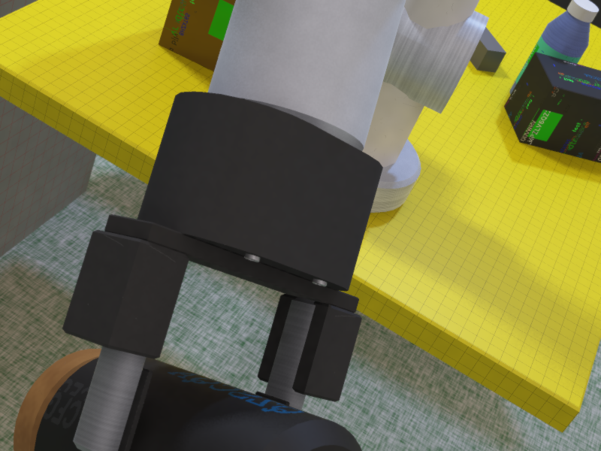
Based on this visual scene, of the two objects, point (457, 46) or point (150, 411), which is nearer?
point (150, 411)

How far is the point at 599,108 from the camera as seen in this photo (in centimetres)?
103.7

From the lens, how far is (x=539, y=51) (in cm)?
109.3

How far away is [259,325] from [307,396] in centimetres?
16.9

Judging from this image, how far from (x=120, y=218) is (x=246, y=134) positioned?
0.05 meters

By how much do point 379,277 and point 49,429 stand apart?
1.602ft

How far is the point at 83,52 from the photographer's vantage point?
2.943ft

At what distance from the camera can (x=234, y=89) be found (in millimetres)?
330

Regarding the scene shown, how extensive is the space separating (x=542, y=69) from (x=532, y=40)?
0.25 meters

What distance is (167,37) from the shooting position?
944 mm

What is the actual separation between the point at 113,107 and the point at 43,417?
539 mm

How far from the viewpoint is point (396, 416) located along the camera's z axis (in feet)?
5.83

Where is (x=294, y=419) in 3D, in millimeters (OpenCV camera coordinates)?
(-2, 57, 298)

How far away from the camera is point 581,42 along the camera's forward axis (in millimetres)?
1073

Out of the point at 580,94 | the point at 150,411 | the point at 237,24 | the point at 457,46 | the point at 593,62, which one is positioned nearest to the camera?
the point at 150,411

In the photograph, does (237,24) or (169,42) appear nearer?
(237,24)

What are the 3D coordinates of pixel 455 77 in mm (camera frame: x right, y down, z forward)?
(120, -114, 778)

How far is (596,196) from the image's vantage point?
102.8cm

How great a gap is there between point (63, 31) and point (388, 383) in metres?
1.09

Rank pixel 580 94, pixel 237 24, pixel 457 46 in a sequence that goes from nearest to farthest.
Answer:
1. pixel 237 24
2. pixel 457 46
3. pixel 580 94

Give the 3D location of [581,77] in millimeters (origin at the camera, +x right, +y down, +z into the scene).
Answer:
(296, -156, 1055)

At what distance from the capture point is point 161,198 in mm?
319

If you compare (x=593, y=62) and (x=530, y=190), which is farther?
(x=593, y=62)
